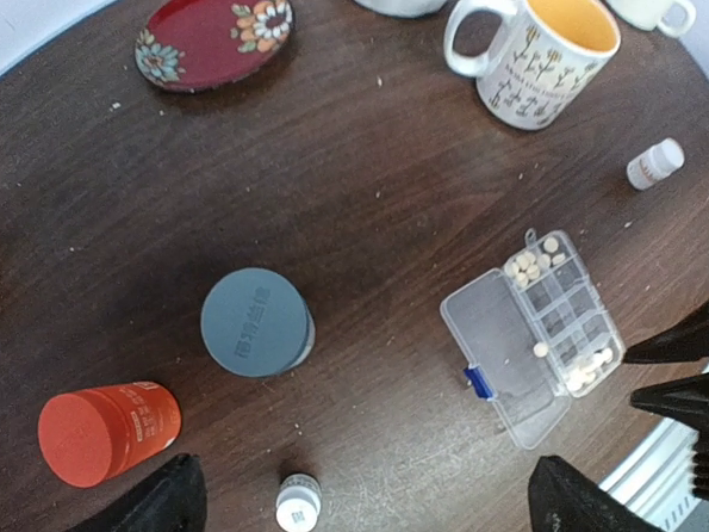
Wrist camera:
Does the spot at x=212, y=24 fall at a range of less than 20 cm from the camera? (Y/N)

N.

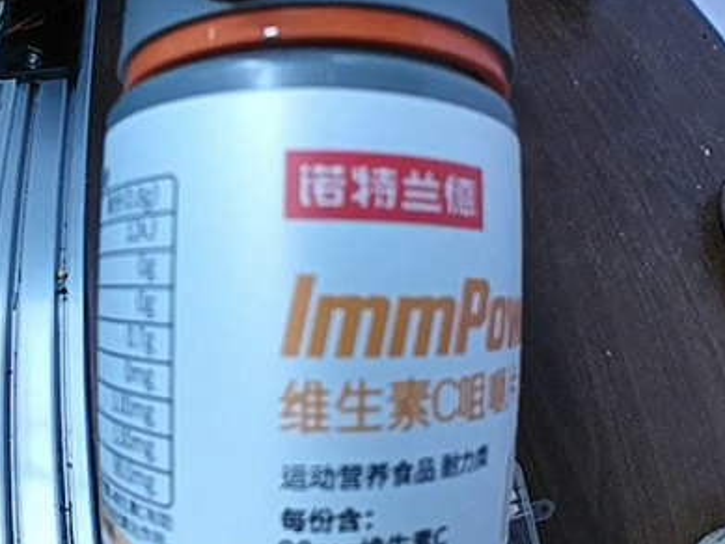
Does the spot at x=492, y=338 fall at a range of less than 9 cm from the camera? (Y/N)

Y.

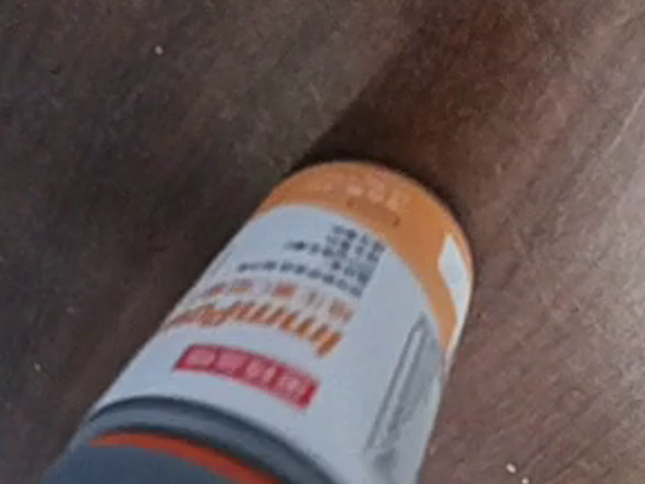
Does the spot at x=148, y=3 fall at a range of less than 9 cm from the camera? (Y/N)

N.

